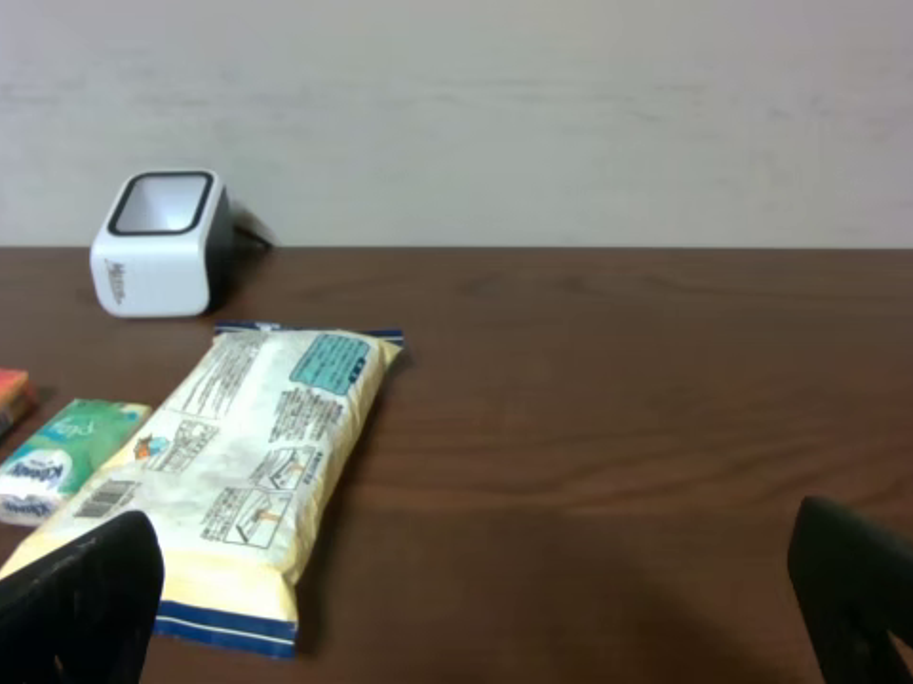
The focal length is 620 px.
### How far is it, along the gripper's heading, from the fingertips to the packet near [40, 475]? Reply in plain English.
17.1 cm in the pointing direction.

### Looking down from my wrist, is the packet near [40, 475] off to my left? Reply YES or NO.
YES

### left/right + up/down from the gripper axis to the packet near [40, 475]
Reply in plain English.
Move the gripper 20.8 cm to the left and 11.4 cm down.

